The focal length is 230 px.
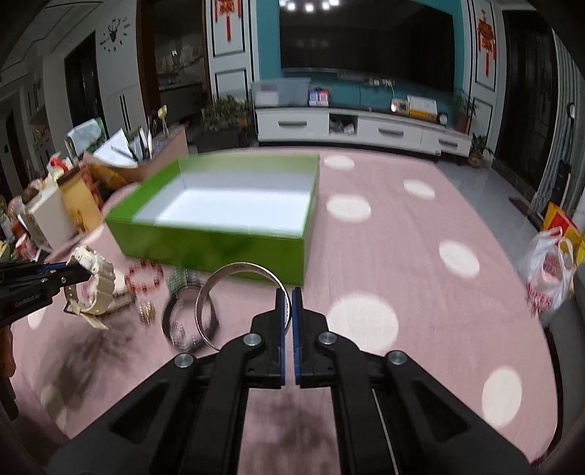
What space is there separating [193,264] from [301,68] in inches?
80.30

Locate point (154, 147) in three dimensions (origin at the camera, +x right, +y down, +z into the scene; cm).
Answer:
(-37.6, -25.2, 51.2)

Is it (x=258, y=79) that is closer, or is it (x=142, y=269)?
(x=142, y=269)

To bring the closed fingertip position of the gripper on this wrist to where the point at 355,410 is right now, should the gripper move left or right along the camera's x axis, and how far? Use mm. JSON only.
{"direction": "right", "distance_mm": 16}

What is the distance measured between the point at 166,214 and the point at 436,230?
18.03 inches

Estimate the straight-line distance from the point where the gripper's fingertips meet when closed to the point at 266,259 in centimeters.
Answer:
9.1

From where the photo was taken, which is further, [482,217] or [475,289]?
[482,217]

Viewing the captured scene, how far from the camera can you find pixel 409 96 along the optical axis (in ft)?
5.265

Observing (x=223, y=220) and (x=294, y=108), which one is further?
(x=294, y=108)

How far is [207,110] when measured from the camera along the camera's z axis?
1738mm

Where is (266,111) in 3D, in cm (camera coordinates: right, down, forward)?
(-18.5, -103.5, 163.9)

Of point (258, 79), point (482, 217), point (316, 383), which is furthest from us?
point (258, 79)

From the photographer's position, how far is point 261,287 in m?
0.241

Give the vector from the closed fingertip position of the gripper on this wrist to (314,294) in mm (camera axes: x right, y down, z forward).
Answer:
(26, 24, 102)

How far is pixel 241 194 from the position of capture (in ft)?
1.302

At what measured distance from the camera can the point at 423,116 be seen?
5.385 feet

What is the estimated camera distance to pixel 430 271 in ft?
0.799

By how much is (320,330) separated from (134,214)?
0.341 metres

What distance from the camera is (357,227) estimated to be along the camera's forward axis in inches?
12.40

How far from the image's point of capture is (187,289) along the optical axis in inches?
8.16

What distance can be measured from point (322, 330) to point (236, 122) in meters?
2.127

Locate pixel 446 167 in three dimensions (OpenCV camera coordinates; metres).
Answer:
(1.490, -0.660, 1.677)

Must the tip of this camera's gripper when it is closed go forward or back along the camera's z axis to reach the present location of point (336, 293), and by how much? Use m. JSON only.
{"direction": "forward", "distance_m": 0.101}

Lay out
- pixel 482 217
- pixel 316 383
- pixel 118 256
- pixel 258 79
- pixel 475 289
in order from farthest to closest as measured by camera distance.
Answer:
pixel 258 79, pixel 482 217, pixel 118 256, pixel 475 289, pixel 316 383

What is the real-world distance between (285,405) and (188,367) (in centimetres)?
12.8

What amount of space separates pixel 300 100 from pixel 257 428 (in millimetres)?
1956

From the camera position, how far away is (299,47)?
1444 millimetres
